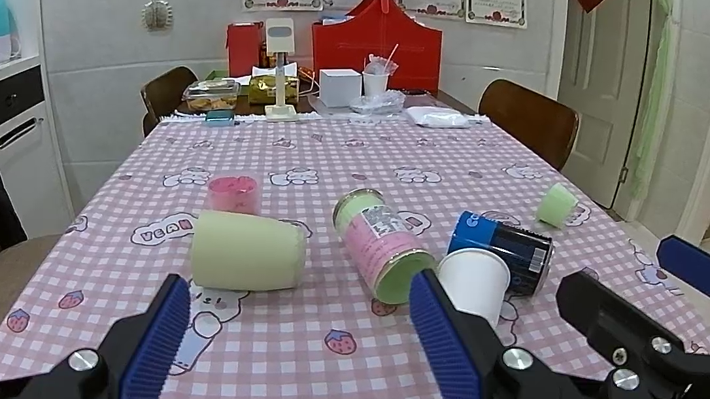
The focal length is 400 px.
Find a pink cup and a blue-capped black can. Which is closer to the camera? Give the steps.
Pink cup: at (230, 193), depth ≈ 45.5 cm
Blue-capped black can: at (524, 252), depth ≈ 35.7 cm
Comparison: 35.7 < 45.5
Answer: blue-capped black can
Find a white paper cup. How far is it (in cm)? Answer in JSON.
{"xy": [474, 276], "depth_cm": 31.9}
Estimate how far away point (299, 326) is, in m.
0.355
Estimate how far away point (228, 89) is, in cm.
103.2
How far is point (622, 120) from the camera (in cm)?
177.7
